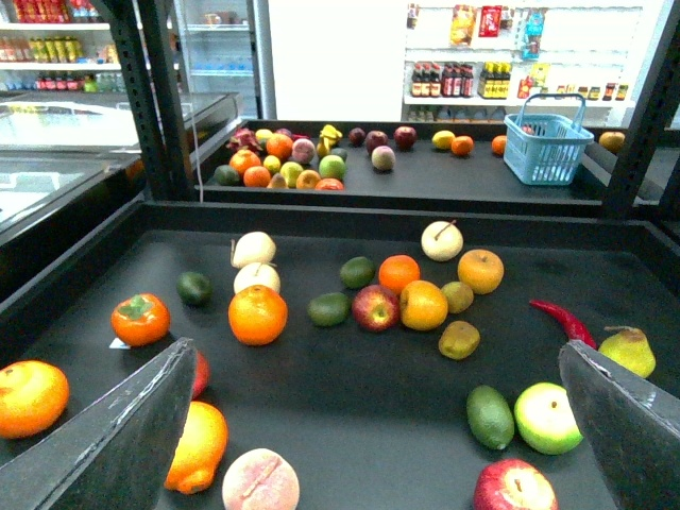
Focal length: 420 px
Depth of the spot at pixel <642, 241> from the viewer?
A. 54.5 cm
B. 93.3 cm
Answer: B
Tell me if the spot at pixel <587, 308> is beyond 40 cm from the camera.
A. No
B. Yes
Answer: B
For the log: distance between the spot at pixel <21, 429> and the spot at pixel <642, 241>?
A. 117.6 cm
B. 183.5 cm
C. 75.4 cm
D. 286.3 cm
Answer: A
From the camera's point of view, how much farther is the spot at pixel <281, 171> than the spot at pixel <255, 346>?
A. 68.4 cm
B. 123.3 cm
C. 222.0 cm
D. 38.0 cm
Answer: A
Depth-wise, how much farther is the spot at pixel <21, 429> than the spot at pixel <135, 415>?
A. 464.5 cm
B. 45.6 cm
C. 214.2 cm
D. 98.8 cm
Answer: B
